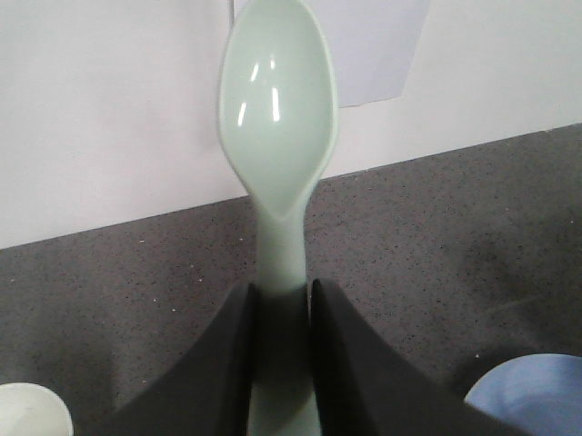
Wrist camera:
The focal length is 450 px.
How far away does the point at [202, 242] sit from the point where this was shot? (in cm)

Somewhere near 53.1 cm.

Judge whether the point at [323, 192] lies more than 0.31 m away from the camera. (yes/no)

Yes

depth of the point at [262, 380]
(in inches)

I'd estimate 4.1 in.

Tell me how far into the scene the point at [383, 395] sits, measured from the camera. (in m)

Estimated at 0.068 m.

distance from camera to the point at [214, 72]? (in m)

0.436 m from the camera.

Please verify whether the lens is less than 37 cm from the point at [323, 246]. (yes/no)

No

